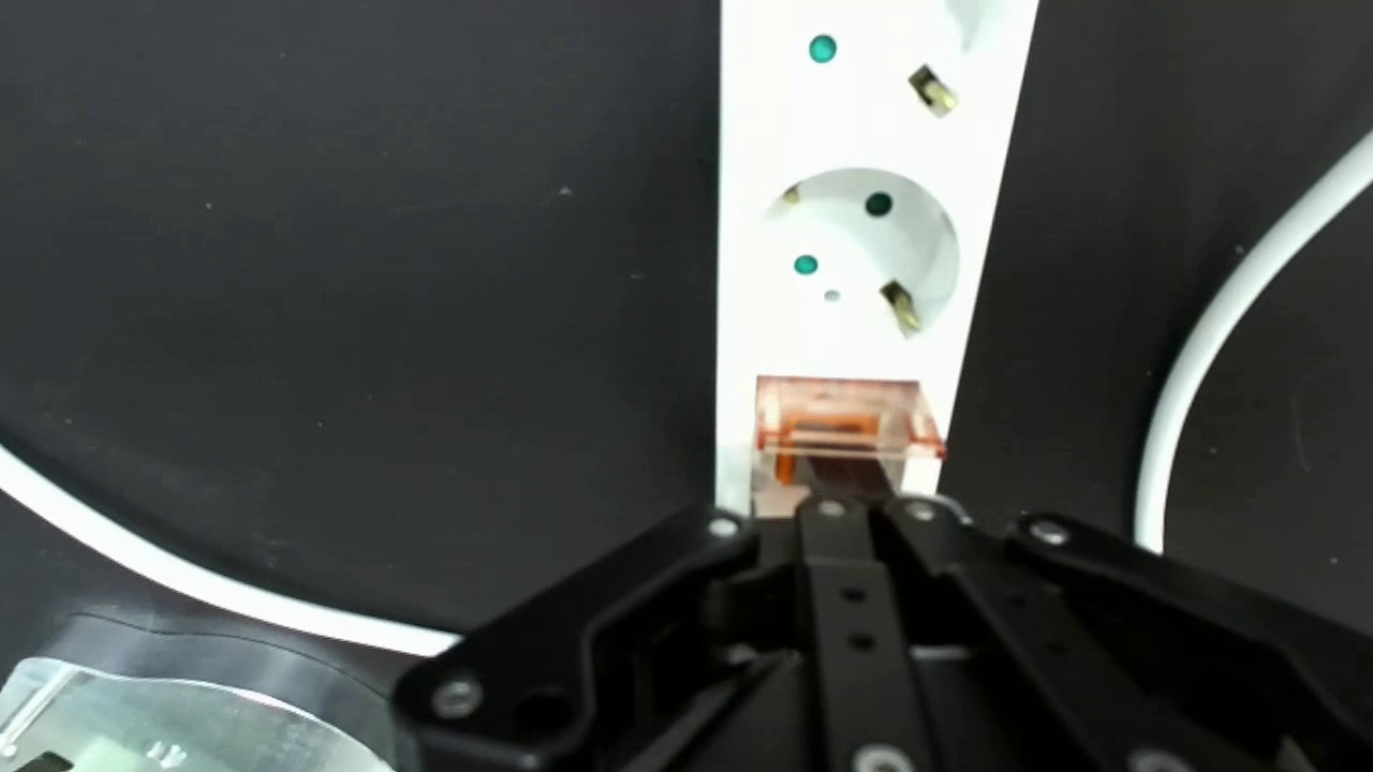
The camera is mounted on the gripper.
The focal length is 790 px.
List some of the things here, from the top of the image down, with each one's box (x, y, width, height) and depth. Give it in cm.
1. white power strip: [717, 0, 320, 511], 13.8 cm
2. white cable: [1134, 133, 239, 420], 17.1 cm
3. white cable: [0, 446, 459, 211], 23.4 cm

